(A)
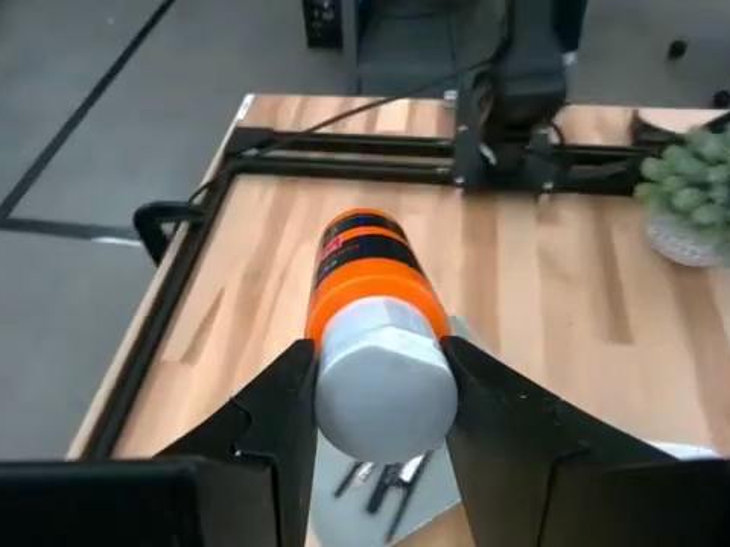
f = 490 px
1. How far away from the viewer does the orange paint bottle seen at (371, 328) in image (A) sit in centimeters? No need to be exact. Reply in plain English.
From the lens, the orange paint bottle seen at (371, 328) in image (A) is about 9 centimetres away.
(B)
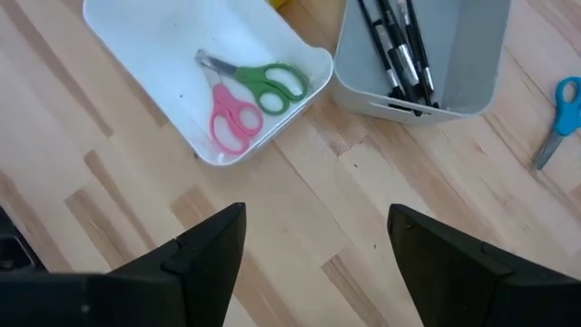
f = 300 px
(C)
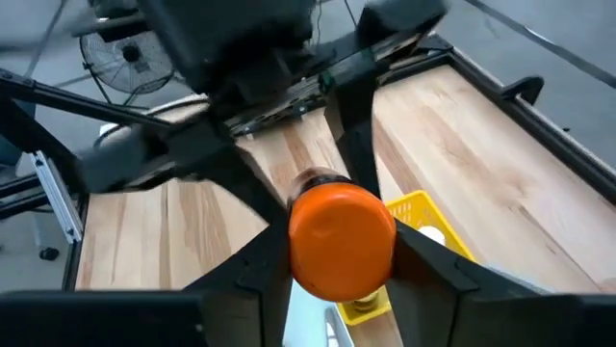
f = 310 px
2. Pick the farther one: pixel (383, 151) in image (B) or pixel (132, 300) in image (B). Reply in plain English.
Measured from the camera, the farther of pixel (383, 151) in image (B) and pixel (132, 300) in image (B) is pixel (383, 151) in image (B).
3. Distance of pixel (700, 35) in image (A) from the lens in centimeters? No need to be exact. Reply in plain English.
Along the camera's viewing axis, pixel (700, 35) in image (A) is 240 centimetres out.
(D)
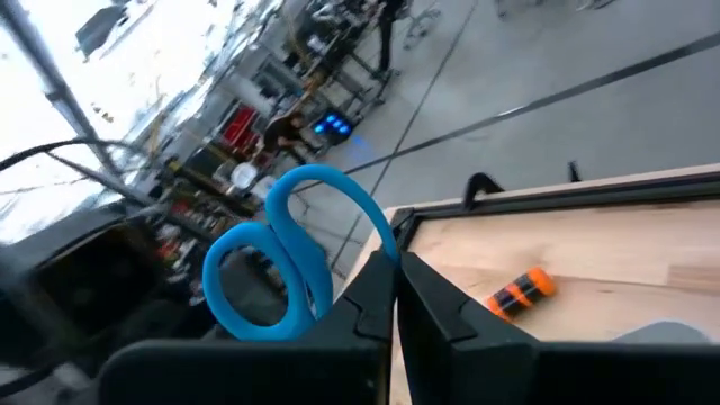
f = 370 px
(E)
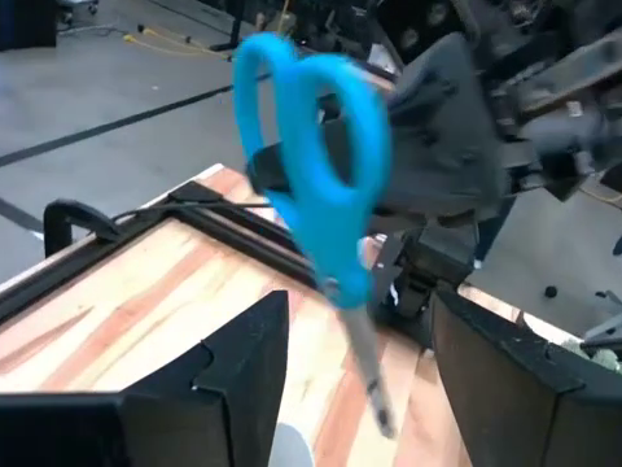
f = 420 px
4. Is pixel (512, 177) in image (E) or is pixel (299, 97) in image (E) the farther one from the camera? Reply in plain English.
Depth comparison of pixel (512, 177) in image (E) and pixel (299, 97) in image (E): the farther is pixel (512, 177) in image (E).
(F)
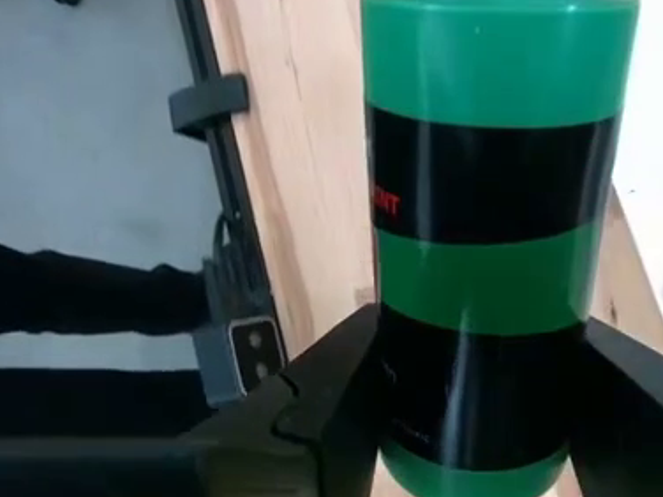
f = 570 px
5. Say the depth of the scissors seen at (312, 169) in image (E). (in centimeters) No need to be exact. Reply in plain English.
The photo places the scissors seen at (312, 169) in image (E) at a depth of 11 centimetres.
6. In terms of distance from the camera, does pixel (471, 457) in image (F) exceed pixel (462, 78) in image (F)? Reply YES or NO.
YES
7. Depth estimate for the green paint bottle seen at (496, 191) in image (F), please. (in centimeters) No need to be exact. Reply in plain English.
Relative to the camera, the green paint bottle seen at (496, 191) in image (F) sits at a depth of 6 centimetres.
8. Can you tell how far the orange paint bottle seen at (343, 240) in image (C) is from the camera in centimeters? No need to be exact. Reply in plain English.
The depth of the orange paint bottle seen at (343, 240) in image (C) is 9 centimetres.
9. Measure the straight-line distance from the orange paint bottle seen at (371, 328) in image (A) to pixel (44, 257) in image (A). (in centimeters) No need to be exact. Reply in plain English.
The distance from the orange paint bottle seen at (371, 328) in image (A) to pixel (44, 257) in image (A) is 208 centimetres.
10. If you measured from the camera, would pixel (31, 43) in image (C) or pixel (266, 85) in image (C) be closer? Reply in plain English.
When pixel (31, 43) in image (C) and pixel (266, 85) in image (C) are compared by distance to the camera, the closer is pixel (266, 85) in image (C).
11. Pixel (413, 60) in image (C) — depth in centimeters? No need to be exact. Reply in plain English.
The range from the camera to pixel (413, 60) in image (C) is 62 centimetres.
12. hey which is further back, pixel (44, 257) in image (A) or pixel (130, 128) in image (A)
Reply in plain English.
Ranking pixel (44, 257) in image (A) and pixel (130, 128) in image (A) by depth, the farther comes out as pixel (130, 128) in image (A).
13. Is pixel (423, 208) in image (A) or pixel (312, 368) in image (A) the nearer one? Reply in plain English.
The nearer to the camera, of pixel (423, 208) in image (A) and pixel (312, 368) in image (A), is pixel (312, 368) in image (A).
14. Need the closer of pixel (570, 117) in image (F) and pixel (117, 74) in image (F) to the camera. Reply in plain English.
Of pixel (570, 117) in image (F) and pixel (117, 74) in image (F), the one in front from the camera's view is pixel (570, 117) in image (F).
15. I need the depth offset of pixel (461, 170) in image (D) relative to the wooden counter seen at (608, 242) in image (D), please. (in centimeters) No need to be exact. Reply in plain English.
The difference in camera distance, pixel (461, 170) in image (D) minus the wooden counter seen at (608, 242) in image (D), is 203 centimetres.
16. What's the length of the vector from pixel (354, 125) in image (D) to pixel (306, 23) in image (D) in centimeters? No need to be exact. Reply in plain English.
The direct distance between pixel (354, 125) in image (D) and pixel (306, 23) in image (D) works out to 143 centimetres.
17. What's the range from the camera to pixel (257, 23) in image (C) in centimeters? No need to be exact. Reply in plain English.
From where the picture was taken, pixel (257, 23) in image (C) is about 10 centimetres away.
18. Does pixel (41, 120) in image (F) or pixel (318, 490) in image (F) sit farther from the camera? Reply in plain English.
When pixel (41, 120) in image (F) and pixel (318, 490) in image (F) are compared by camera distance, the farther is pixel (41, 120) in image (F).
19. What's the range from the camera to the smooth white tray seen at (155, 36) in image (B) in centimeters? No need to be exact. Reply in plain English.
In camera coordinates, the smooth white tray seen at (155, 36) in image (B) has a depth of 33 centimetres.
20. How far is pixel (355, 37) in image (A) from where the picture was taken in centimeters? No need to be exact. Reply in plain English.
The distance between the lens and pixel (355, 37) in image (A) is 187 centimetres.
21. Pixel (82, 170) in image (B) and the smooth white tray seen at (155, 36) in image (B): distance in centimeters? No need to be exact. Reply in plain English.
The segment joining pixel (82, 170) in image (B) and the smooth white tray seen at (155, 36) in image (B) has a length of 17 centimetres.
